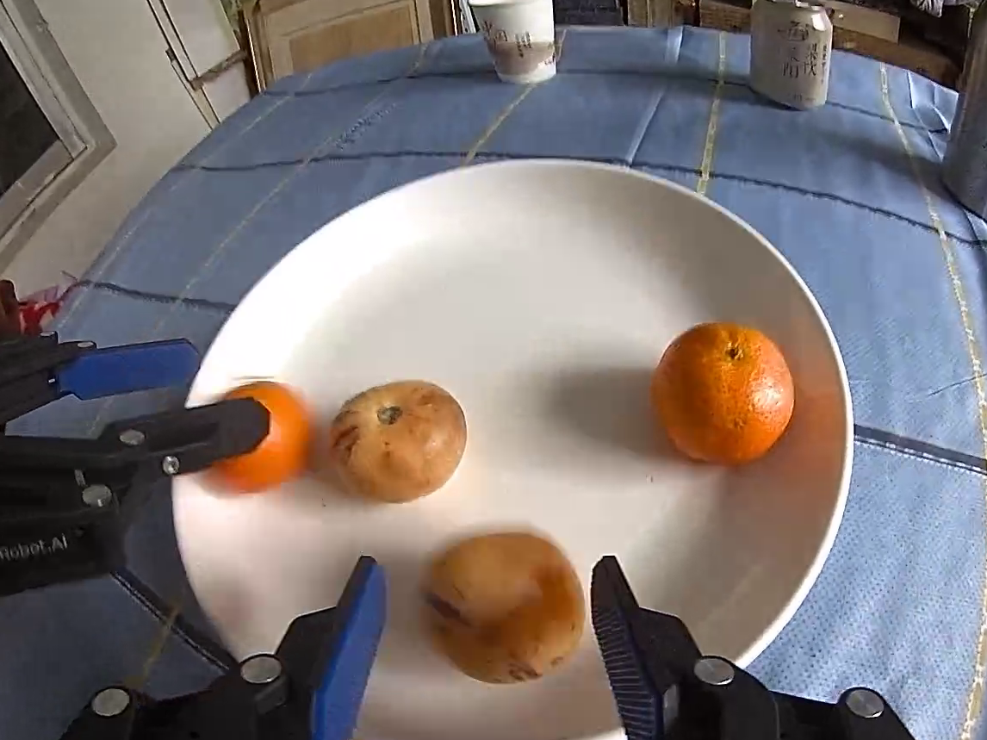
**Question:** Is the list [the orange at (724, 382), the brown fruit at (399, 441)] already sorted by image x from largest to smallest, with x growing rightward?
**Answer:** yes

**Question:** In this frame rotated by 180 degrees, is the orange at (724, 382) to the right or left of the paper cup at (513, 17)?
**Answer:** left

**Question:** If an editor dragged the two together until they overlapped, respecting occlusion by depth, which of the paper cup at (513, 17) or the brown fruit at (399, 441) would get covered?
**Answer:** the paper cup

